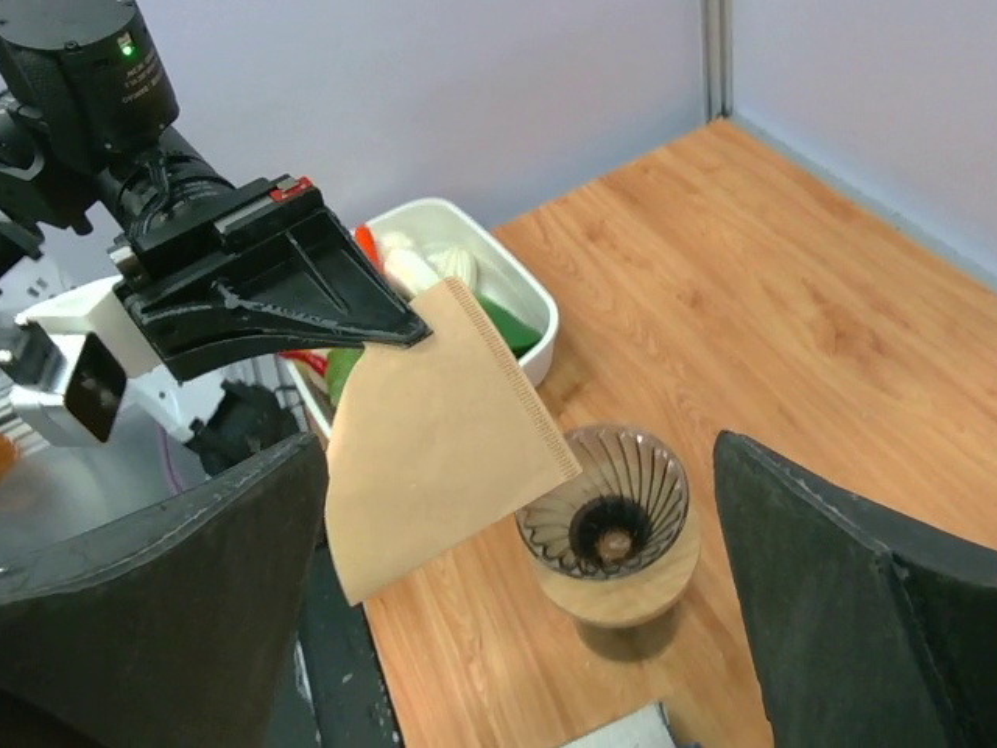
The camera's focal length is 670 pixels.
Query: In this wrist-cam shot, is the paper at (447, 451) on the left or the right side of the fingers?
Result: Left.
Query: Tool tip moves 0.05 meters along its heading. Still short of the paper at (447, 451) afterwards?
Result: Yes.
